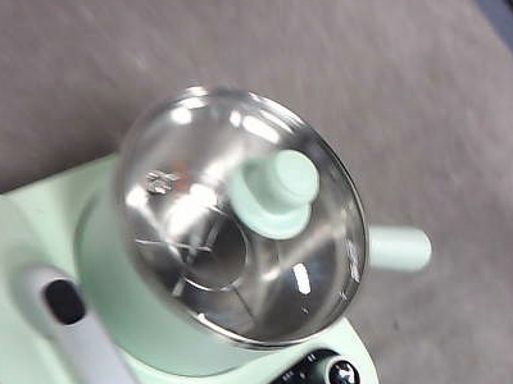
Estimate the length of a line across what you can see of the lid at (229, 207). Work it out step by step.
Actual span ≈ 15.3 cm
Edges: (125, 143), (357, 286)
Span in pixels = √((357 - 125)² + (286 - 143)²) = 273 px
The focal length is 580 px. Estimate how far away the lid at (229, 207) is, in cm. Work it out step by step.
Distance = focal length × actual span / span in pixels = 580 × 15.3 / 273 = 32.5 cm
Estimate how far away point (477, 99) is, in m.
0.739
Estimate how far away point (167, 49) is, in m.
0.538
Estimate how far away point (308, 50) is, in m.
0.628
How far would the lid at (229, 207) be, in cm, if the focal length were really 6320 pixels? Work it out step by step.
Distance = focal length × actual span / span in pixels = 6320 × 15.3 / 273 = 354.2 cm
